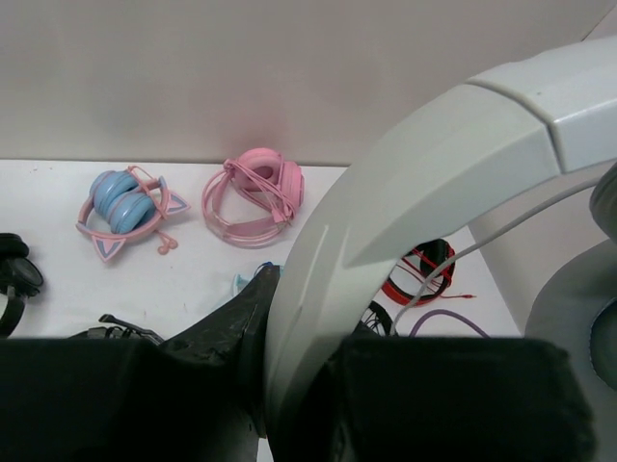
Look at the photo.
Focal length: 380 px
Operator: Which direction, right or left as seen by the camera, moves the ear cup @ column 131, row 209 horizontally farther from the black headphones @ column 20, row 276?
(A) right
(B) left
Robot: A
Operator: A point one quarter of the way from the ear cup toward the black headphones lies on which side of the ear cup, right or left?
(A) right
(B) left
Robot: B
